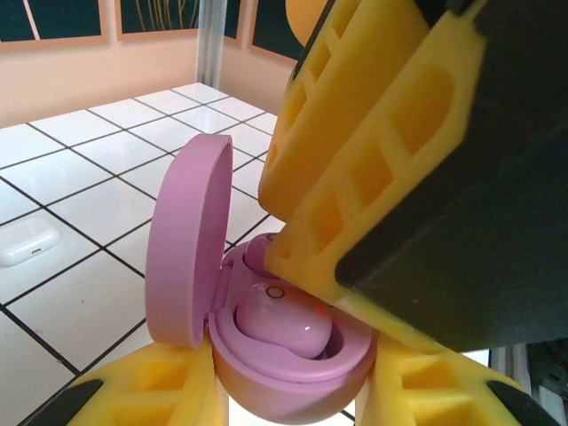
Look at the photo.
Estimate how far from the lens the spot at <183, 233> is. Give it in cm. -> Depth: 6.1 cm.
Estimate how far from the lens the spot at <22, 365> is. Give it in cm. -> Depth: 26.7 cm.
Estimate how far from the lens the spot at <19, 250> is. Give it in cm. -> Depth: 33.0 cm.
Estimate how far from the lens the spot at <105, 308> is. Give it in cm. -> Depth: 31.9 cm.
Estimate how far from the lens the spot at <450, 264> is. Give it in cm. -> Depth: 4.3 cm.
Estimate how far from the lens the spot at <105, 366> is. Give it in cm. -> Depth: 6.7 cm.
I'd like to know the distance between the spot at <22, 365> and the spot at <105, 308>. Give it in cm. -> About 7.1 cm apart.
